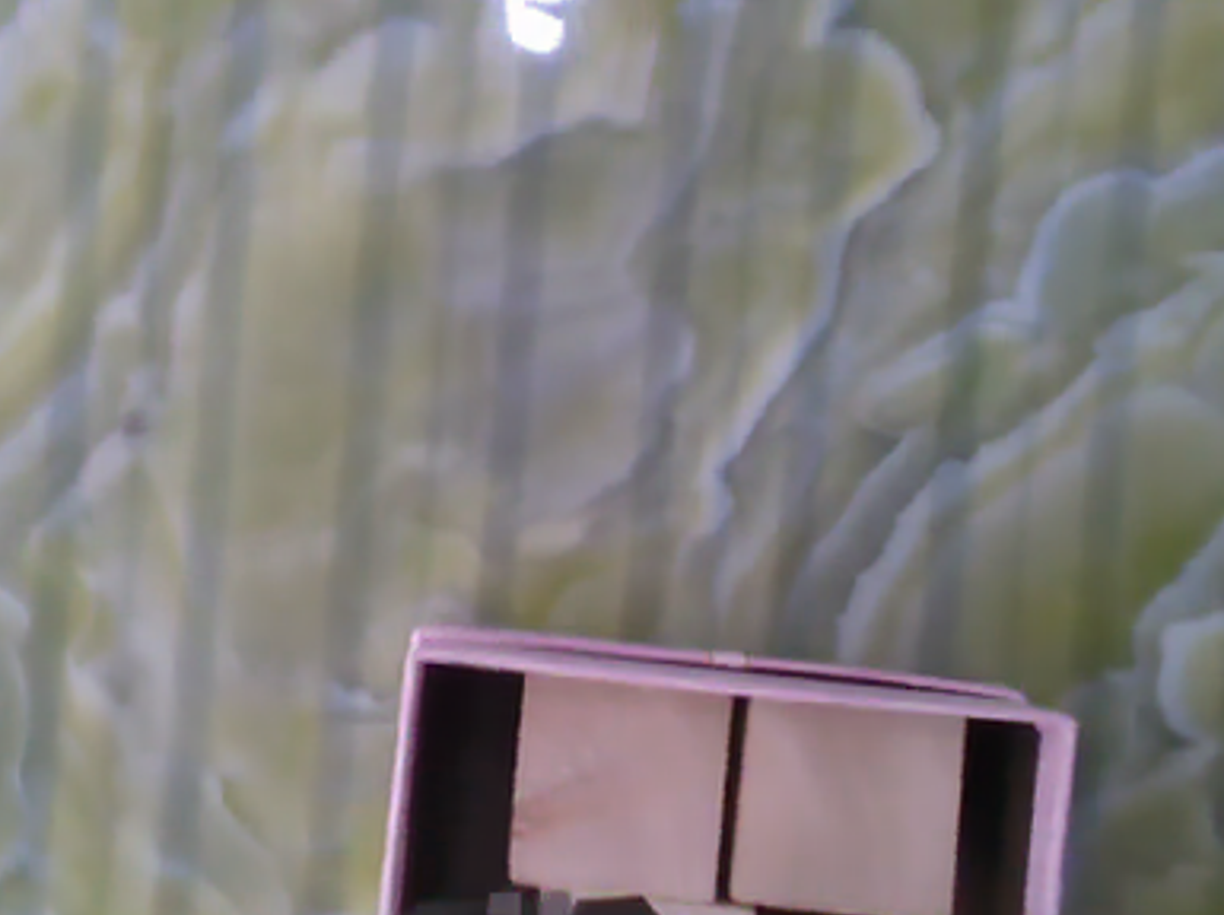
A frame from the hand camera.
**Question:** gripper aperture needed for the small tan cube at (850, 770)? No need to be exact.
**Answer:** Approx. 49 millimeters

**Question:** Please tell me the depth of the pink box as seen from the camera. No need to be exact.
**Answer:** Approx. 315 millimeters

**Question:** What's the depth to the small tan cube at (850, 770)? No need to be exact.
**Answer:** Approx. 326 millimeters

